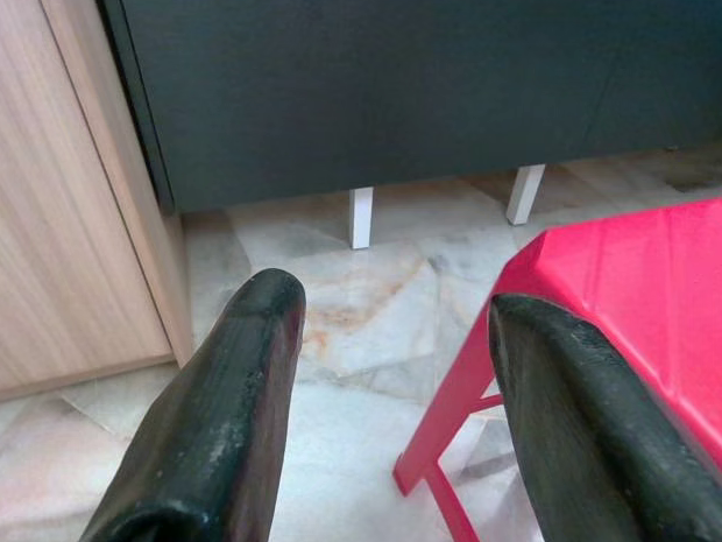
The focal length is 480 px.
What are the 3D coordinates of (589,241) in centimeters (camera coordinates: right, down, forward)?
(17.2, -2.2, 35.5)

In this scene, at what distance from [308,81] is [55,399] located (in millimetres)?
611

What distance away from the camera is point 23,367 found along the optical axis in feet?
2.042

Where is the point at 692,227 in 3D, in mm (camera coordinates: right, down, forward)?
(263, -34, 373)

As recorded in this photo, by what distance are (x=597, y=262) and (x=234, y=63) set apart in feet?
1.657

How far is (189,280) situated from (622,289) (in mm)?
790

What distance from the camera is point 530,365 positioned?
8.2 centimetres

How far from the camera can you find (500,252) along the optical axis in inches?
41.06

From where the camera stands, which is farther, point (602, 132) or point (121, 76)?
point (602, 132)

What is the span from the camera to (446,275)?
979 millimetres

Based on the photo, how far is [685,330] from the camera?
28.7 cm

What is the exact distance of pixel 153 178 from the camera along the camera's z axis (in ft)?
2.236

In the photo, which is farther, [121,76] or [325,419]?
[325,419]

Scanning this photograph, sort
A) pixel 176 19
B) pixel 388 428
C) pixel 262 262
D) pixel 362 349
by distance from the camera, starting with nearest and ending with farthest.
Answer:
pixel 176 19
pixel 388 428
pixel 362 349
pixel 262 262

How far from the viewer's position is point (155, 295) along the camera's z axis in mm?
613

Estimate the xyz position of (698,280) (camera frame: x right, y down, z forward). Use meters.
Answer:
(0.231, 0.006, 0.322)

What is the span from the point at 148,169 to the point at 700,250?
0.656 m

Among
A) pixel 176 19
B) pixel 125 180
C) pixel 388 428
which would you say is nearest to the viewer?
pixel 125 180

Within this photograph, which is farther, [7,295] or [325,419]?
[325,419]

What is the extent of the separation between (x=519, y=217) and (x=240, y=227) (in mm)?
644

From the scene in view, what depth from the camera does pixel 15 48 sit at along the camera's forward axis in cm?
39.3

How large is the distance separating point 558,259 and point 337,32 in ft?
1.492

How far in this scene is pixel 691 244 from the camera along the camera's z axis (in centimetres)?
35.4
